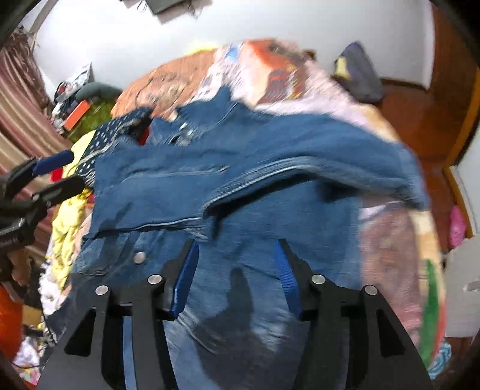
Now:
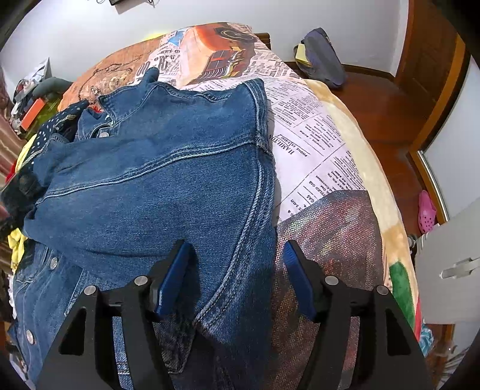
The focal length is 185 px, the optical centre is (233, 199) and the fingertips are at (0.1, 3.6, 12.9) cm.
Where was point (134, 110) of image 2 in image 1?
[215, 123]
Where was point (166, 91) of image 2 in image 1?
[246, 110]
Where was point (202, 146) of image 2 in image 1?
[294, 163]
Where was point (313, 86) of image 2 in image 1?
[367, 112]
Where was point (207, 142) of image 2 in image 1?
[297, 160]
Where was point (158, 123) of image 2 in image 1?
[241, 138]
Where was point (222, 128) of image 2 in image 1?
[309, 152]
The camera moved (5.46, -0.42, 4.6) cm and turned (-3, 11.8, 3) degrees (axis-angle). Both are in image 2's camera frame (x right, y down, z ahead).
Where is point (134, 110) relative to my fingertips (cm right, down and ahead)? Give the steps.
In image 1: (215, 123)
Lens distortion: too large to triangulate
Depth ~ 22.9 cm
Right of the camera ~ -15.2 cm
Down from the camera ~ -13.6 cm
From the fingertips = (right, down, depth) - fingertips = (-15.2, -13.6, 22.9) - (0.1, 3.6, 12.9) = (-15.3, -17.2, 10.0) cm
Between the fingers? no
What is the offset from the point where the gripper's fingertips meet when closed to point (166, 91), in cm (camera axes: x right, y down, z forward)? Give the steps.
In image 1: (246, 110)
Lens distortion: too large to triangulate
Depth ~ 22.6 cm
Right of the camera ~ -9.8 cm
Down from the camera ~ -15.8 cm
From the fingertips = (right, down, depth) - fingertips = (-9.8, -15.8, 22.6) - (0.1, 3.6, 12.9) = (-9.9, -19.4, 9.7) cm
Between the fingers? no
